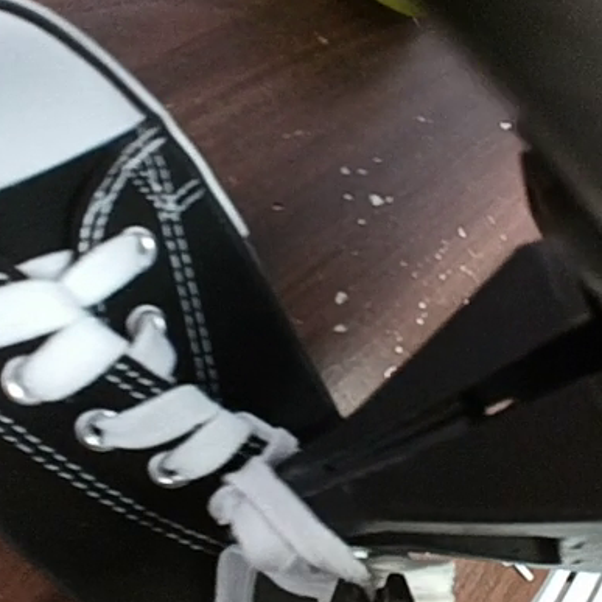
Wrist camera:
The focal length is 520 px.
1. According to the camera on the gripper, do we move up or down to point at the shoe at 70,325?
up
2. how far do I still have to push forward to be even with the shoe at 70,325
9 mm
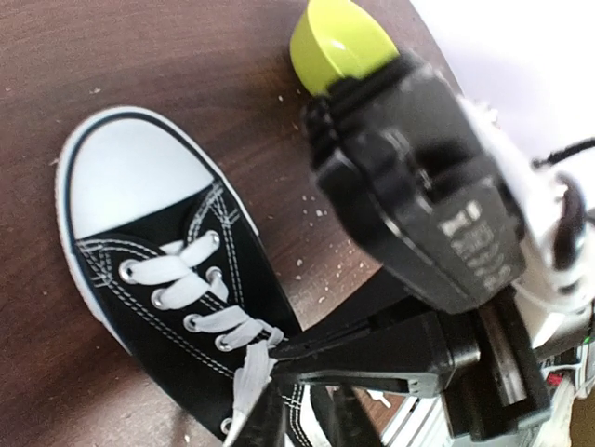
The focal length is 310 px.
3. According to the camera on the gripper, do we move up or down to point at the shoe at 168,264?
up
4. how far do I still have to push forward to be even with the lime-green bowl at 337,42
238 mm
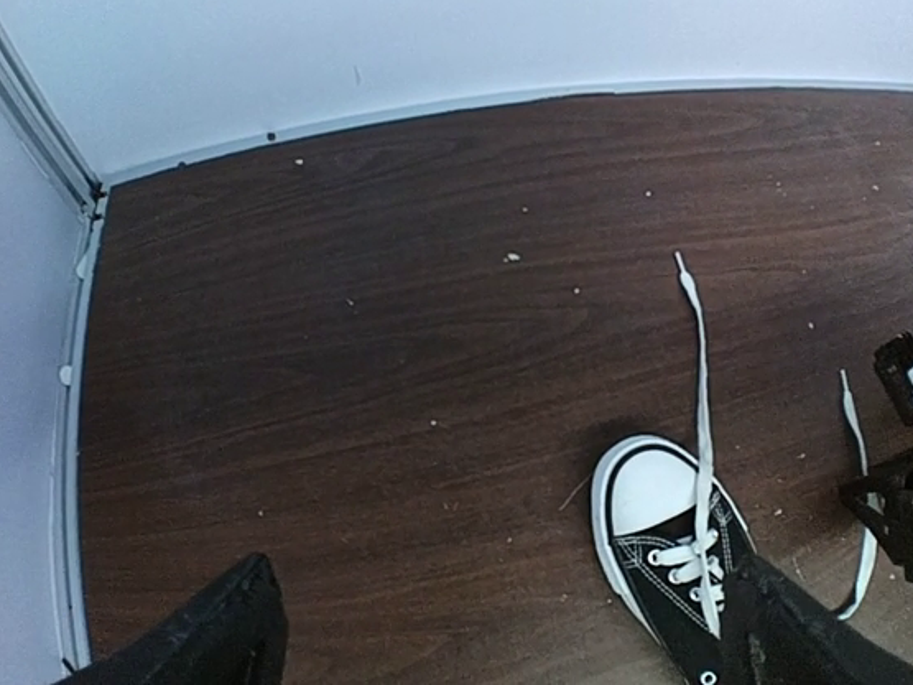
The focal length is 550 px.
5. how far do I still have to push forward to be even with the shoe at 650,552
140 mm
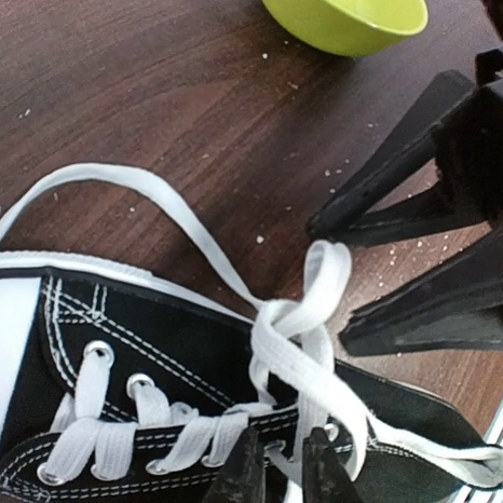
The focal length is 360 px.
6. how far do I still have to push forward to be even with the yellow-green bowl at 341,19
126 mm
